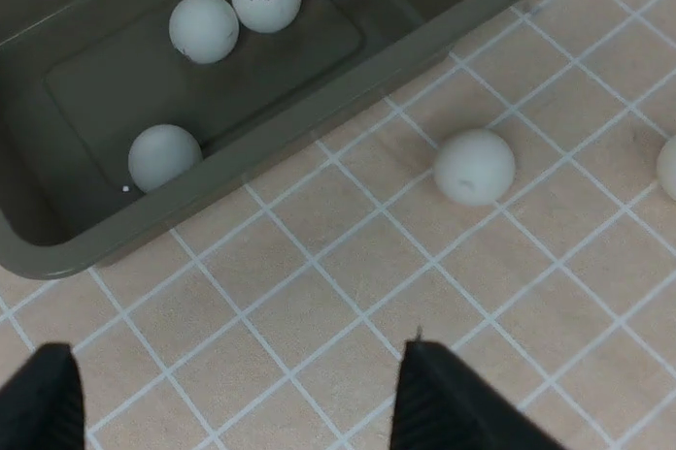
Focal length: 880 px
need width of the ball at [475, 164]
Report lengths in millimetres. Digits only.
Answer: 40
